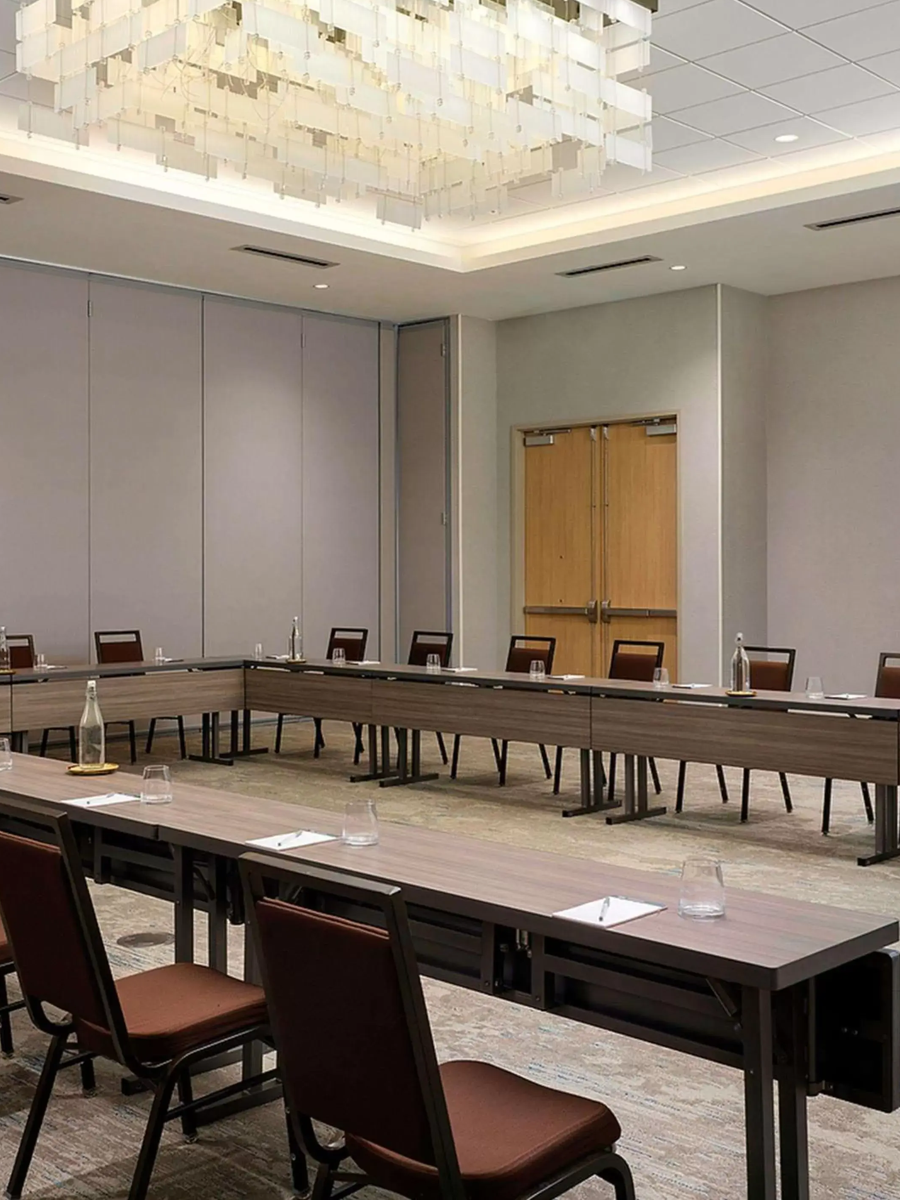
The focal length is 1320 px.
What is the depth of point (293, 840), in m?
3.006
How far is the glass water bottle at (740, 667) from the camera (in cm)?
628.5
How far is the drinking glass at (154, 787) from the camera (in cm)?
349.0
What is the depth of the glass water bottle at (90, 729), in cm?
402.7
